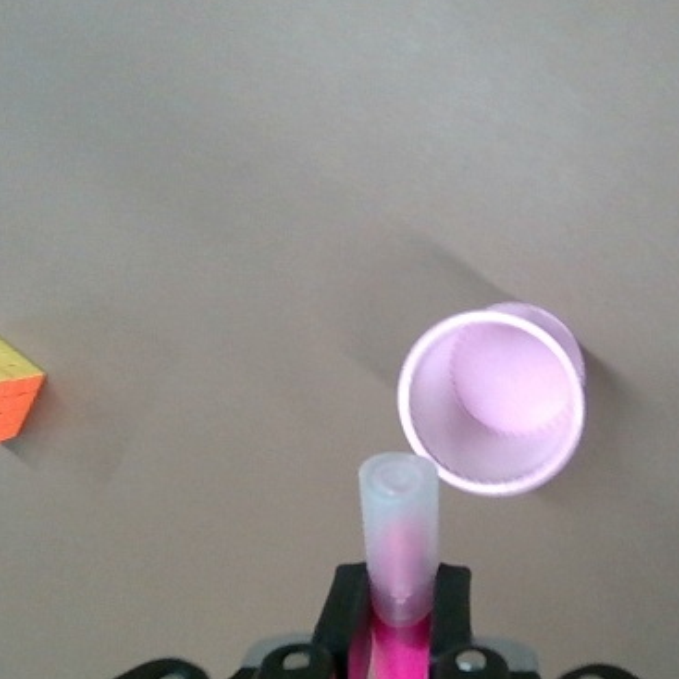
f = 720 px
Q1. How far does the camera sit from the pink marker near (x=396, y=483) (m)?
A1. I'd estimate 0.139 meters.

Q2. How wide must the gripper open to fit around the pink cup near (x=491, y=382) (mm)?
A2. Around 89 millimeters across.

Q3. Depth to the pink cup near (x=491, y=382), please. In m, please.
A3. Approximately 0.434 meters.

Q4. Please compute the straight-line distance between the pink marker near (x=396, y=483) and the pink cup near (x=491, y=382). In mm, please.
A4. Approximately 298 millimeters.

